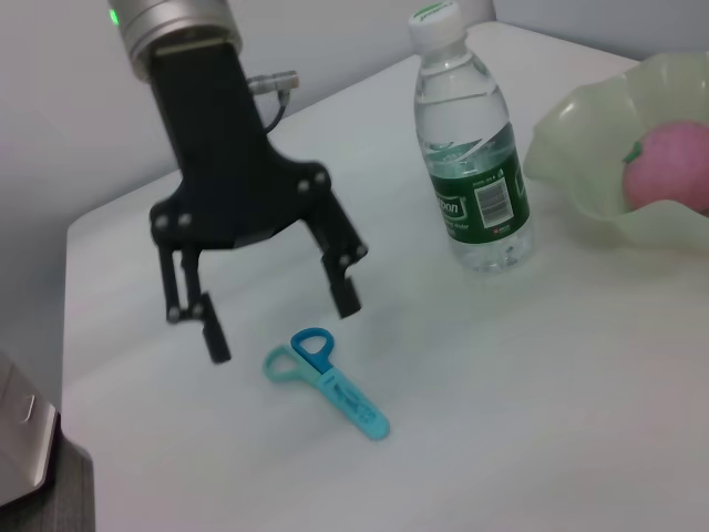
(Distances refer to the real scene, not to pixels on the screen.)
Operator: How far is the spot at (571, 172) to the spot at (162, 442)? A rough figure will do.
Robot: roughly 34 centimetres
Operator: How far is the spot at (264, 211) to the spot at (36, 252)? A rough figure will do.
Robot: roughly 60 centimetres
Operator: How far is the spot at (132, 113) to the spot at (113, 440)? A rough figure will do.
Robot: roughly 45 centimetres
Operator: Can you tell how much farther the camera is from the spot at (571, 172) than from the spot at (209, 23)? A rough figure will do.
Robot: roughly 17 centimetres
